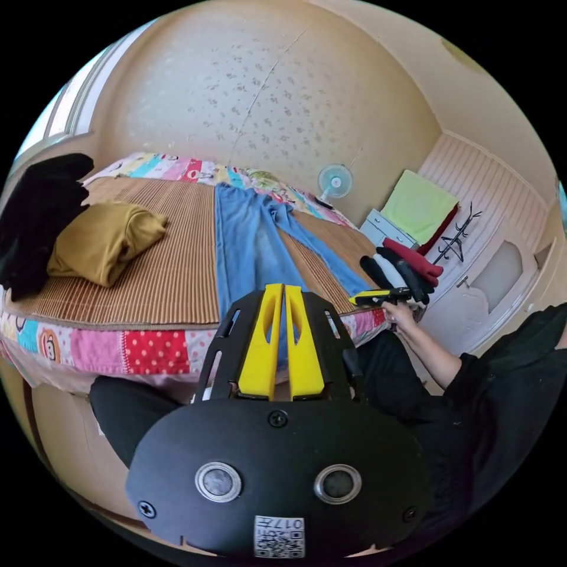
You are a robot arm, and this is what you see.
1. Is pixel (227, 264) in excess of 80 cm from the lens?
No.
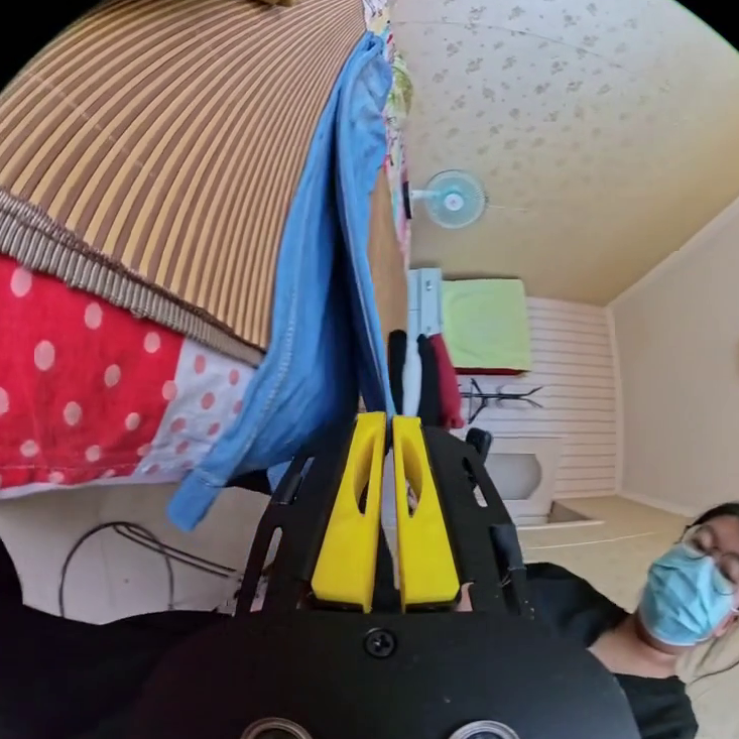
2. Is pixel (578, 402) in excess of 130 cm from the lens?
Yes.
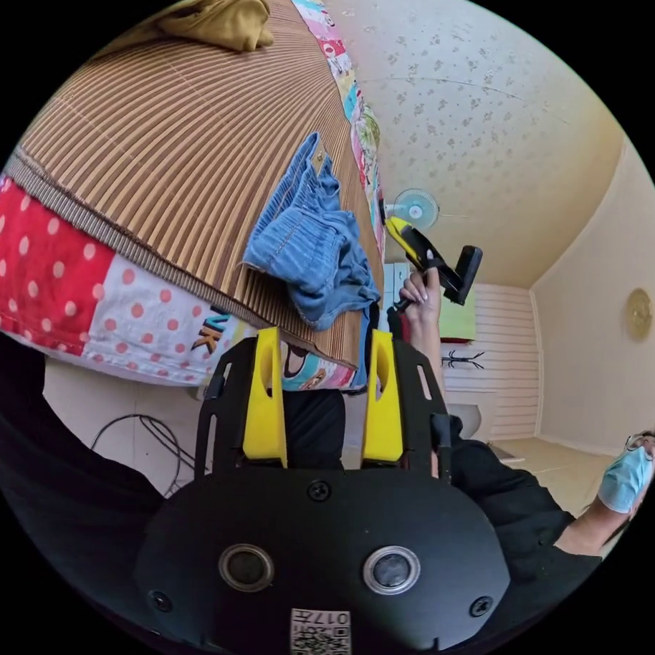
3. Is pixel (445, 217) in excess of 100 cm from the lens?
Yes.
